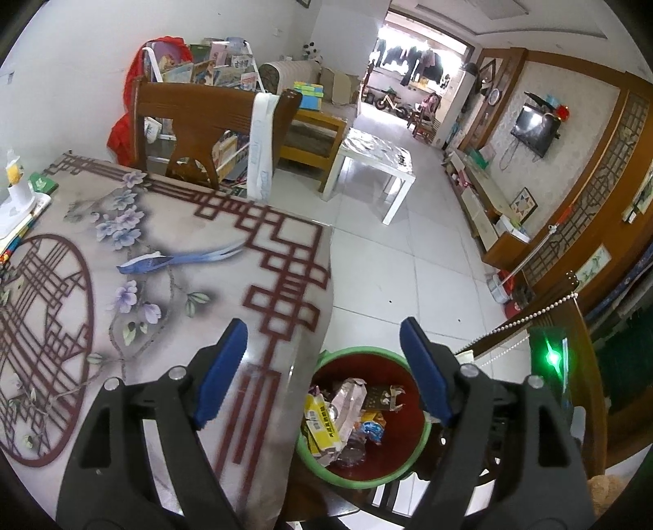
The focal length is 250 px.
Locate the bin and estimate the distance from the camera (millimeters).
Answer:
[359,352], 402 millimeters

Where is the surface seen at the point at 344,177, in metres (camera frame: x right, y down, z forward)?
(0.175, -0.703, 2.173)

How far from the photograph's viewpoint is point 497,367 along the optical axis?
124.1 centimetres

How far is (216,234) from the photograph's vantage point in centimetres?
38.7

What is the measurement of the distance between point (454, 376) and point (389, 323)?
1281 mm

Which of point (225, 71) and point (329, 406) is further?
point (225, 71)

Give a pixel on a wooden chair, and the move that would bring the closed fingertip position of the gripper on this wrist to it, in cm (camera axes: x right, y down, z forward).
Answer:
(212,122), offset (-22.3, -30.1, 28.6)

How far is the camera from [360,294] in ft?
4.45

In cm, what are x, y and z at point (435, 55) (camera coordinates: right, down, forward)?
(228.3, -413.9, 356.6)

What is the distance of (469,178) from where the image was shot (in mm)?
2502

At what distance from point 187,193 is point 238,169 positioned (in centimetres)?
122.2

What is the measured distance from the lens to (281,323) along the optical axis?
319 mm

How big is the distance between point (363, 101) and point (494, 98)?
3117mm

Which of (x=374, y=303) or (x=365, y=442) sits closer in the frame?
(x=365, y=442)

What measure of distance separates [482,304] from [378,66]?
17.455ft

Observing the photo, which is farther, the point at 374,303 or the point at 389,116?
the point at 389,116

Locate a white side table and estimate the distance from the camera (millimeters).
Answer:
(376, 163), 1576 millimeters

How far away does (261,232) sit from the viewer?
1.352 feet

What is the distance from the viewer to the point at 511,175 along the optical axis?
7.138ft

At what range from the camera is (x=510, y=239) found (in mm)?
1719
